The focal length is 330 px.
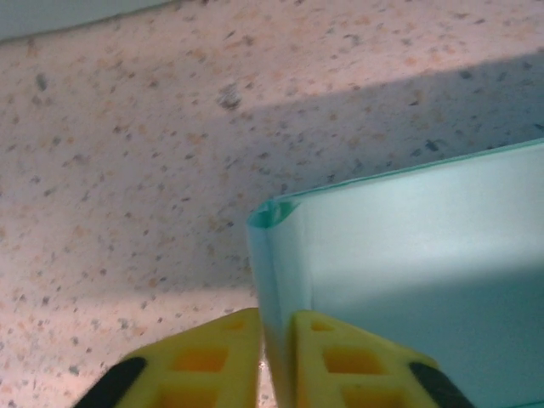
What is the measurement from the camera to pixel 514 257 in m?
0.112

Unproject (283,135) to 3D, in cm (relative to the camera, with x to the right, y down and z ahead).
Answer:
(0.4, -2.4, 11.5)

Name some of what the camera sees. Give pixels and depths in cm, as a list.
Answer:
- paper box (408, 246): 11.2 cm

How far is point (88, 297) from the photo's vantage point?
121mm

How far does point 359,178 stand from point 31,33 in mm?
121

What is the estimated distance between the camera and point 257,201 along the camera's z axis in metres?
0.117

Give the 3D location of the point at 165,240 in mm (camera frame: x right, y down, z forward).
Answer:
(-38, 13, 119)

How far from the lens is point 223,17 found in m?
0.110

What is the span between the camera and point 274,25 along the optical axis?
11.0 cm

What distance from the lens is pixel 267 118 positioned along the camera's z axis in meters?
0.114

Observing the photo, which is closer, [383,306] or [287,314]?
[287,314]

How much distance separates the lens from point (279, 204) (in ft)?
0.375

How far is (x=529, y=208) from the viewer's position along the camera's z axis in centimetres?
11.0

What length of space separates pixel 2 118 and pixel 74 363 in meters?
0.092

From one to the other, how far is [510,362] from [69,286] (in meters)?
0.162

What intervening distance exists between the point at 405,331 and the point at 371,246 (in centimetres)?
3.4

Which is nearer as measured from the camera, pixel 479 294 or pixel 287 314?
pixel 287 314
